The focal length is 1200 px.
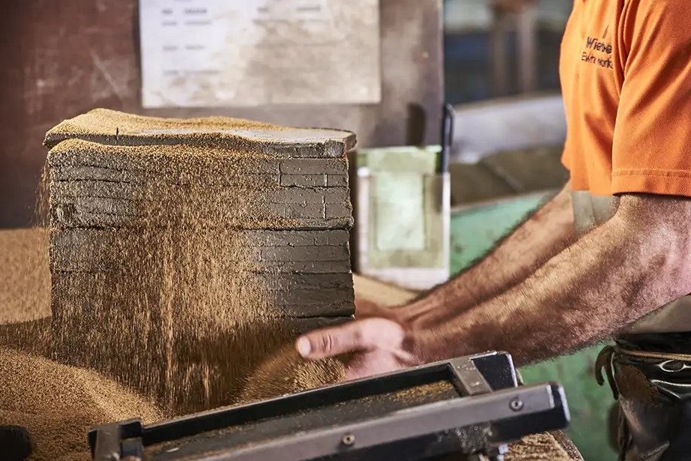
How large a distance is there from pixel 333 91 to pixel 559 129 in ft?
6.02

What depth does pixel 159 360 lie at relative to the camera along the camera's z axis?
185 centimetres

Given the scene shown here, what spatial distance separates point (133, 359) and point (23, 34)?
0.83 metres

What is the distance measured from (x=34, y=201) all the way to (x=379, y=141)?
719mm

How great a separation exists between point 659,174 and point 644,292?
167mm

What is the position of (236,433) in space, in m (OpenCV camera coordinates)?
(-0.13, 0.24, 1.46)

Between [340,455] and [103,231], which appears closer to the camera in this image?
[340,455]

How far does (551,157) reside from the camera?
13.2 ft

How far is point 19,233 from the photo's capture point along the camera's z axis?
2.39 metres

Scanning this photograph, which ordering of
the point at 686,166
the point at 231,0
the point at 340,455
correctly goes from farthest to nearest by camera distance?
the point at 231,0, the point at 686,166, the point at 340,455

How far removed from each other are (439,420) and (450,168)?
257cm

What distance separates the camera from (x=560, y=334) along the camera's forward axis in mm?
1758

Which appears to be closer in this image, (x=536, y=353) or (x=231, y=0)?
(x=536, y=353)

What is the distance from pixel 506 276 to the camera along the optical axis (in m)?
2.19

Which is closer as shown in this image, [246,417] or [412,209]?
[246,417]

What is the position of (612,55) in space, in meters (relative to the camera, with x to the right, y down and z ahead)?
(0.40, -0.27, 1.81)

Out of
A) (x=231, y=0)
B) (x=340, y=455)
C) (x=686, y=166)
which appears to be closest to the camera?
(x=340, y=455)

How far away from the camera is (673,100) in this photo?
162 cm

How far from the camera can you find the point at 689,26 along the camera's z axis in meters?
1.61

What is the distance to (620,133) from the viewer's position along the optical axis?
1.70 meters

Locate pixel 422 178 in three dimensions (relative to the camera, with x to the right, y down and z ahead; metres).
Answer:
(0.16, -0.11, 2.57)

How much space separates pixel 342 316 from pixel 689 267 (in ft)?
1.68

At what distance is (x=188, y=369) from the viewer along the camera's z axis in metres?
1.84
